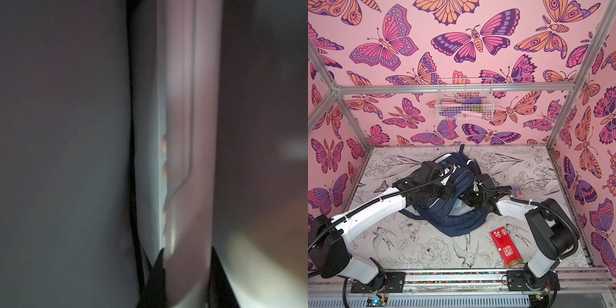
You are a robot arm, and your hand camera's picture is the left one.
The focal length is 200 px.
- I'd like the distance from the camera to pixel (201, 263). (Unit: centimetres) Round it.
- Roughly 7 centimetres
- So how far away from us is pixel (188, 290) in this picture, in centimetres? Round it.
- Roughly 7 centimetres
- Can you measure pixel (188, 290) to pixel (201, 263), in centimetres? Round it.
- Roughly 1 centimetre
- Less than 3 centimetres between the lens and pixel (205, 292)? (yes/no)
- No
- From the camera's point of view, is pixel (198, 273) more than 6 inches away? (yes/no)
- No
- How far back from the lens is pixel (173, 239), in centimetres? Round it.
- Roughly 6 centimetres
